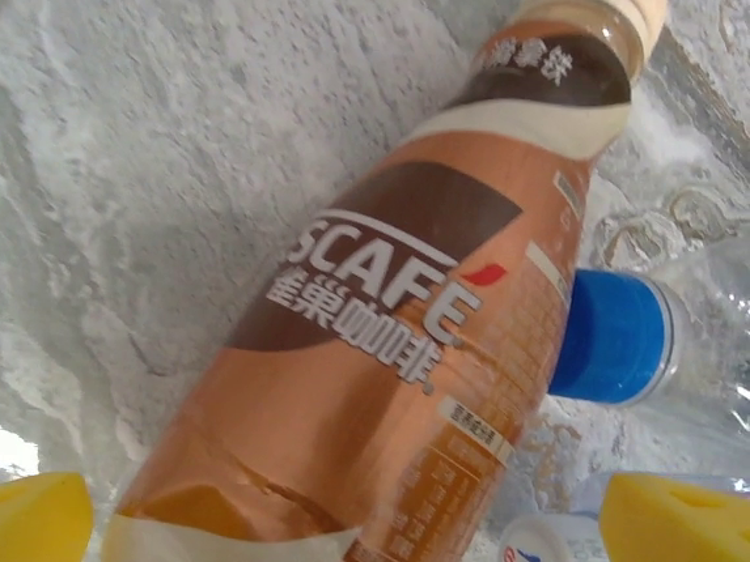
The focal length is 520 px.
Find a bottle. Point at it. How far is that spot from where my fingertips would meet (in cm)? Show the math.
Where the fingertips would meet: at (344, 502), depth ≈ 9.3 cm
Bottle: at (321, 479), depth ≈ 7.5 cm
Ahead = object depth - fingertip depth = 7.5 - 9.3 = -1.8 cm
Right of the fingertips ≈ -0.4 cm
Down from the fingertips ≈ -1.0 cm
Straight-line distance = √(ahead² + right² + down²) = √((-1.8)² + (-0.4)² + (-1.0)²) = 2.1 cm
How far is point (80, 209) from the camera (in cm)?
11.6
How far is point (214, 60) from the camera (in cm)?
12.0
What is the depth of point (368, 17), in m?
0.13
